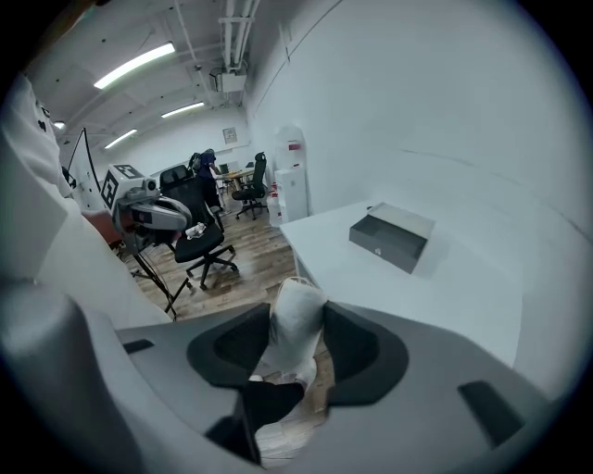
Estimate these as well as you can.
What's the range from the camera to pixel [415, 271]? 333 mm
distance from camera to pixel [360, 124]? 646 mm
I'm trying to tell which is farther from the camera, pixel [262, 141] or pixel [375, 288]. Pixel [262, 141]
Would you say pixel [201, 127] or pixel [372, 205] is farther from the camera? Pixel [201, 127]
